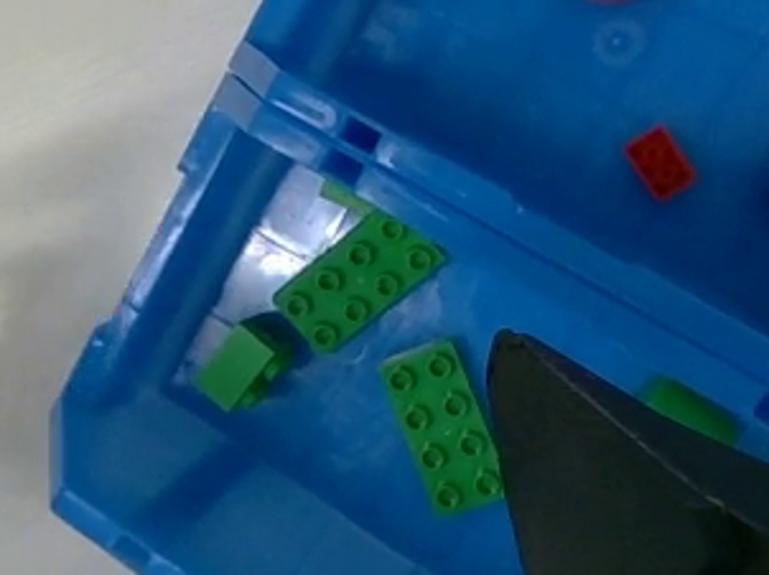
Which side of the green brick at <255, 354> needs a block so the green lego at <431, 387> can't slide sideways into it, left or right, from the camera's view?
1) right
2) left
1) right
If every pixel's x is replaced by the image width minus x, which side of the green brick at <255, 354> does the green lego at <431, 387> land on, left or right?
1) right
2) left
2) left
